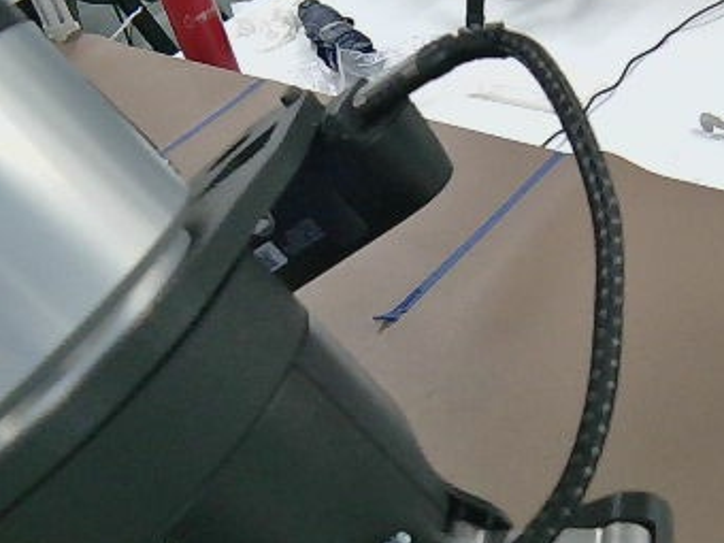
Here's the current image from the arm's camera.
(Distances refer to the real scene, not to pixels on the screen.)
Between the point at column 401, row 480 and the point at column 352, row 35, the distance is 116.6 centimetres.
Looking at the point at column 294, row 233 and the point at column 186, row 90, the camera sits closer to the point at column 294, row 233.
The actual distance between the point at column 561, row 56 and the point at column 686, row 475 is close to 74.7 centimetres.
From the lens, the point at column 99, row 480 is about 16.7 centimetres away.
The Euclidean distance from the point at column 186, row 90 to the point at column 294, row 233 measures 95.5 centimetres.
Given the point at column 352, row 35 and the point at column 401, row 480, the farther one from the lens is the point at column 352, row 35.
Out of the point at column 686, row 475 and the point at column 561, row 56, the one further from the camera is the point at column 561, row 56.
